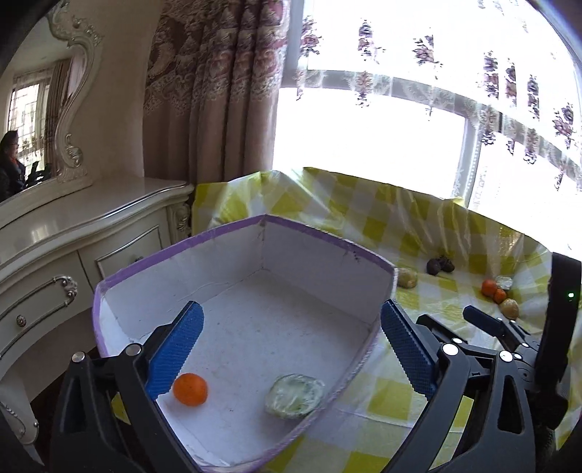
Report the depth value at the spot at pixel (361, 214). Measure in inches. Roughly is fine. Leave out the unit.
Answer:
23
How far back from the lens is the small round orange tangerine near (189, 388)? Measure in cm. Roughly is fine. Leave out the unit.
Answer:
19
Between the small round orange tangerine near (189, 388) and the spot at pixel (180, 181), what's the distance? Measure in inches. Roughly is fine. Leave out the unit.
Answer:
22
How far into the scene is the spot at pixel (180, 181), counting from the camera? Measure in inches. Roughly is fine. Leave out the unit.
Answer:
23
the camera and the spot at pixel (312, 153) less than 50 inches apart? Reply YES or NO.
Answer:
YES.
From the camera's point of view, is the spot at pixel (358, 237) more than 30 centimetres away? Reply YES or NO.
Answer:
YES.
